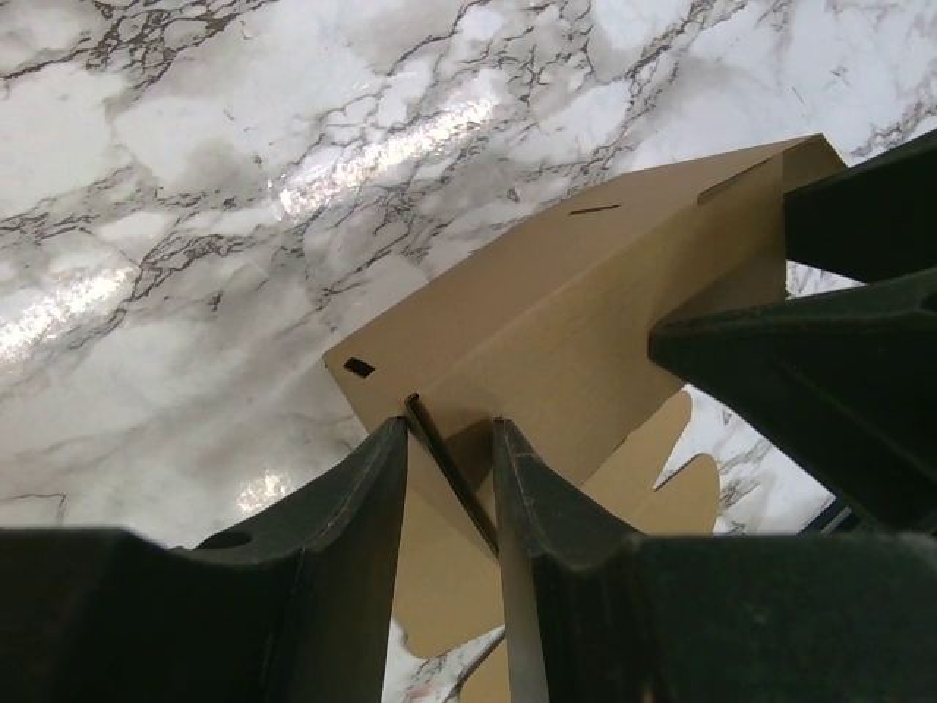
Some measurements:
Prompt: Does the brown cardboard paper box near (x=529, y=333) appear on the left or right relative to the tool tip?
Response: Right

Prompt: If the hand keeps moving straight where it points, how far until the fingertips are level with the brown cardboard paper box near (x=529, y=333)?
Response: 0.8 in

